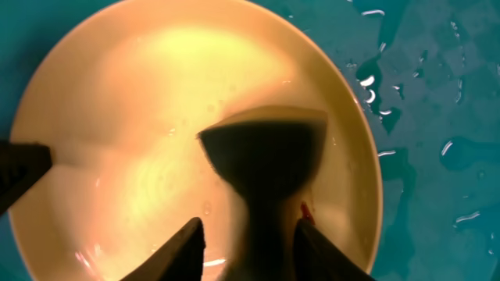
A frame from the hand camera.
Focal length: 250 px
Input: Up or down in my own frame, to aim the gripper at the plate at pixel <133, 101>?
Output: up
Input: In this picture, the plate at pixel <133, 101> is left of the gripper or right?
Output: left
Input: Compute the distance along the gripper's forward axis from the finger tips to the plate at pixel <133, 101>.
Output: ~64 mm
